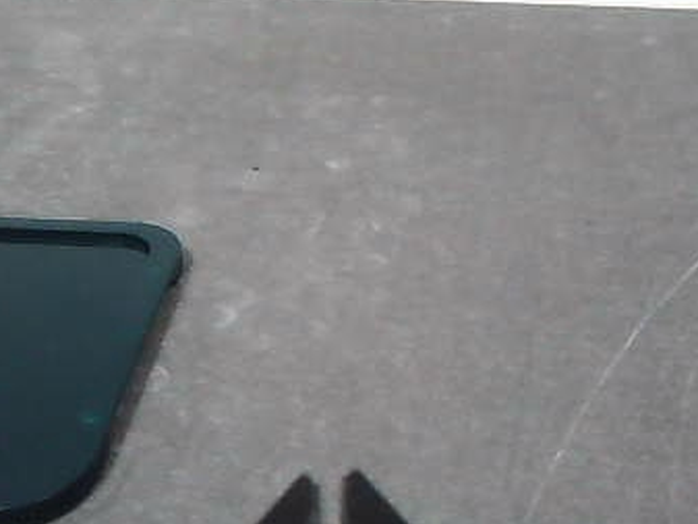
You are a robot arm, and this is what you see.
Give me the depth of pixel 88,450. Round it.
28 cm
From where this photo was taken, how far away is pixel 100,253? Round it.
38 cm
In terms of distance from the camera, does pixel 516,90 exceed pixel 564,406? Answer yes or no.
Yes
